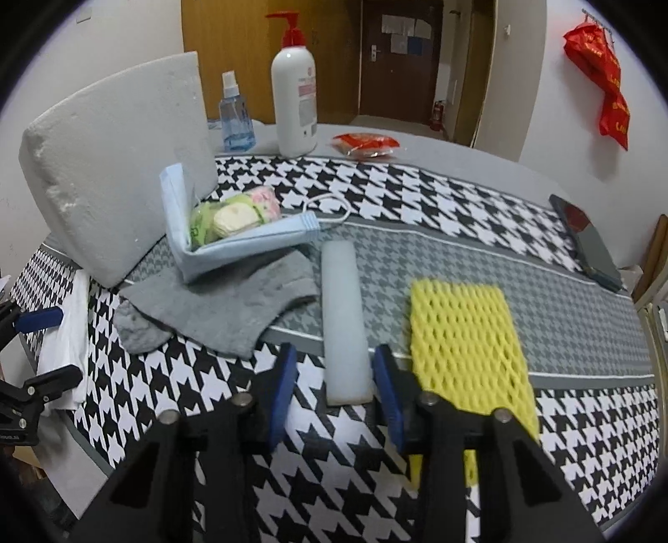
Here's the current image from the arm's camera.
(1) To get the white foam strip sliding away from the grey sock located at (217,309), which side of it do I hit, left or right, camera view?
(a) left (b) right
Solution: a
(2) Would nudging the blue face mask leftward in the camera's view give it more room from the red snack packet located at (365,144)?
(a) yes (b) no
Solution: a
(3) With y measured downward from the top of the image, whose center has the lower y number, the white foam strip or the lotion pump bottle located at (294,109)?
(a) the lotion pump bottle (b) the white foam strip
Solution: a
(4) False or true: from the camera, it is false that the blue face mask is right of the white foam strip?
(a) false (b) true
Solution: b
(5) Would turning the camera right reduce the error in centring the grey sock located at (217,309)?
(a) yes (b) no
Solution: b
